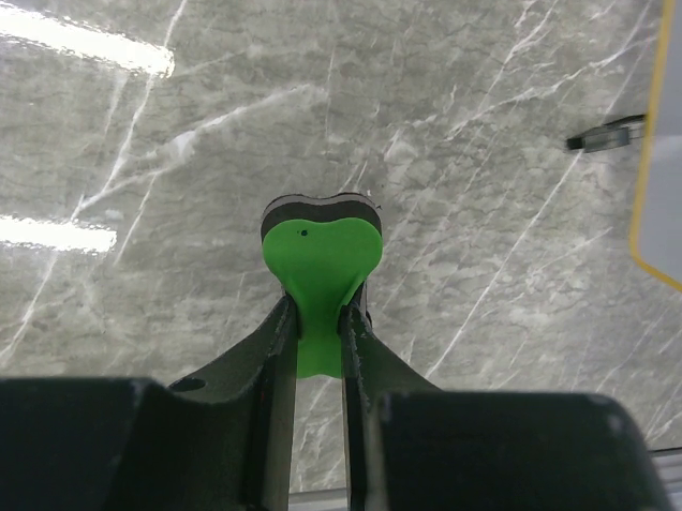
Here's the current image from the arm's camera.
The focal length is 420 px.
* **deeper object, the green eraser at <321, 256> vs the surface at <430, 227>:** the surface at <430, 227>
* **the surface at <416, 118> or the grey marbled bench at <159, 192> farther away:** the surface at <416, 118>
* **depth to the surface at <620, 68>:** 330 mm
